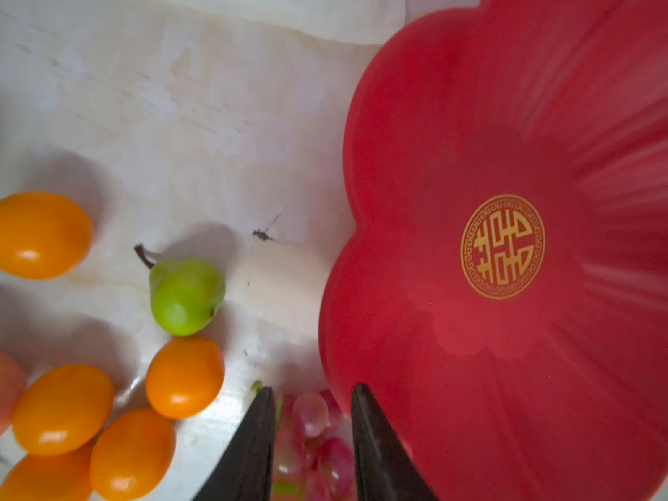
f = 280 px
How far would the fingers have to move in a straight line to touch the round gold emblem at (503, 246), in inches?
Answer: The fingertips are 5.8 inches from the round gold emblem at (503, 246).
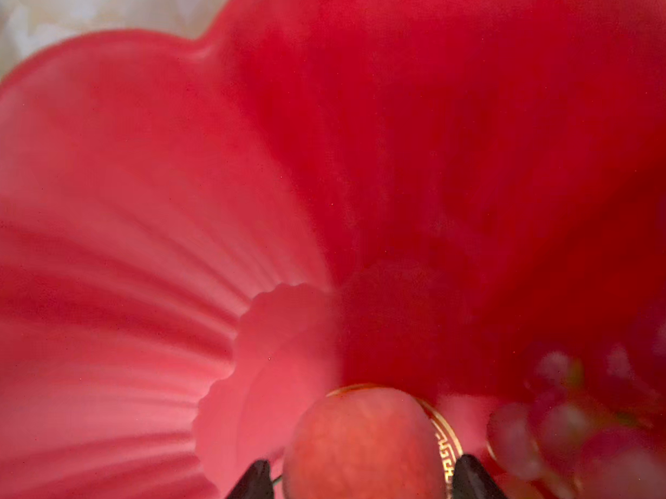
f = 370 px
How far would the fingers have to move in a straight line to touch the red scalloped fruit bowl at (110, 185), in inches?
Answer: The fingertips are 3.6 inches from the red scalloped fruit bowl at (110, 185).
